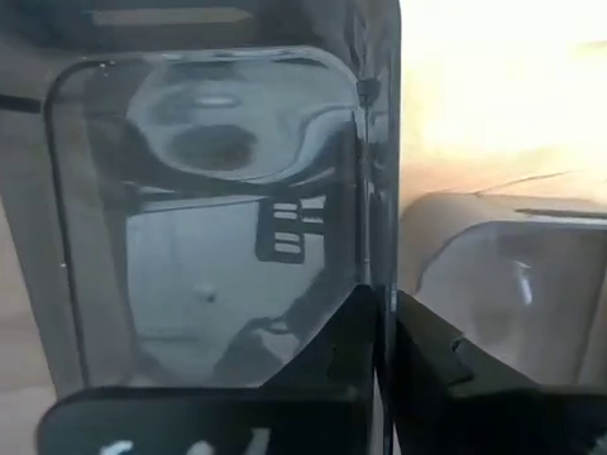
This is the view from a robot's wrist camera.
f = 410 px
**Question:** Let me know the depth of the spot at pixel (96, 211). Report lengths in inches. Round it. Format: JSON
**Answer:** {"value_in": 9}

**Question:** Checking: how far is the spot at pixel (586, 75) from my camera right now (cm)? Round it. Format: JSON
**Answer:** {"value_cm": 19}

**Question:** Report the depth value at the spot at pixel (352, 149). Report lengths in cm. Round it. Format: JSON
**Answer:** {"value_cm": 20}

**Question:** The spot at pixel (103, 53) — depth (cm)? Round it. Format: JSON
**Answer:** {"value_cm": 20}

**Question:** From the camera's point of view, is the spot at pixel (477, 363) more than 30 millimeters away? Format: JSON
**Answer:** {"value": true}

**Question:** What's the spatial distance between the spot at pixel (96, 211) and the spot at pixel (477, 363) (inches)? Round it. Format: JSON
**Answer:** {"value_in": 8}

